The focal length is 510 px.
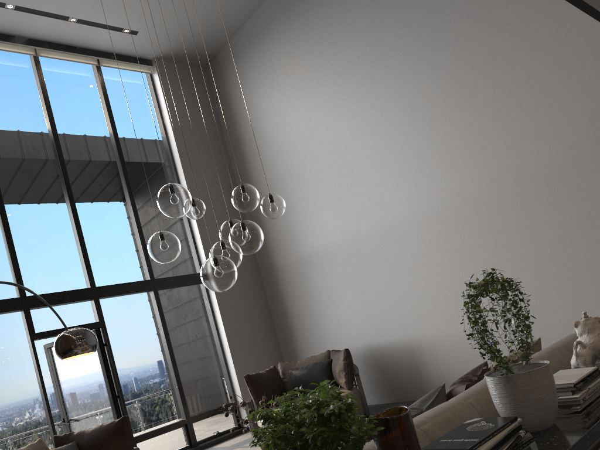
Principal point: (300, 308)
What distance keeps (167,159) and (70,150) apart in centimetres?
148

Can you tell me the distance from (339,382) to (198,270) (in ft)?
9.87

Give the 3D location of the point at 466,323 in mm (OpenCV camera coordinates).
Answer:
(1902, 168, 5873)

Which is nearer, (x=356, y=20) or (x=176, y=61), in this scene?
(x=356, y=20)

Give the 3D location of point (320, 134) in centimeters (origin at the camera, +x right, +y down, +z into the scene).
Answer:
(28, -238, 701)

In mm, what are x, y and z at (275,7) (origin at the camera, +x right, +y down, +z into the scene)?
(-352, -4247, 7246)

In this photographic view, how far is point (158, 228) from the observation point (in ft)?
25.4

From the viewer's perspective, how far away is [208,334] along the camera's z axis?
7.90 metres

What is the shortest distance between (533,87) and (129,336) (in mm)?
5671

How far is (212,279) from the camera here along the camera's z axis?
3.21 m

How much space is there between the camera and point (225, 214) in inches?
325

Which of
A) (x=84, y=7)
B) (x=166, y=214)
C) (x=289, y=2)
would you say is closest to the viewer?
(x=166, y=214)

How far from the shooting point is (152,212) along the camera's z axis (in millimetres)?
7722

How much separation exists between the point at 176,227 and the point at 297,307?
88.5 inches

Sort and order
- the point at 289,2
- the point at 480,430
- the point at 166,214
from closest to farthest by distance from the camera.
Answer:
the point at 480,430, the point at 166,214, the point at 289,2

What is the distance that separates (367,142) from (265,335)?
3408 millimetres

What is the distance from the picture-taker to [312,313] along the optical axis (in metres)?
7.72

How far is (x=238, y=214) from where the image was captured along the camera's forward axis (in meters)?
8.42

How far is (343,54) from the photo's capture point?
6.51m

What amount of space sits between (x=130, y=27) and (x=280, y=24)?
2.10 metres

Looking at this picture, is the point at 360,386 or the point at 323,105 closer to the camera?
the point at 360,386

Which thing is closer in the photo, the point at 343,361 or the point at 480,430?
the point at 480,430

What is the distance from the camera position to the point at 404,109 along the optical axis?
5999 millimetres
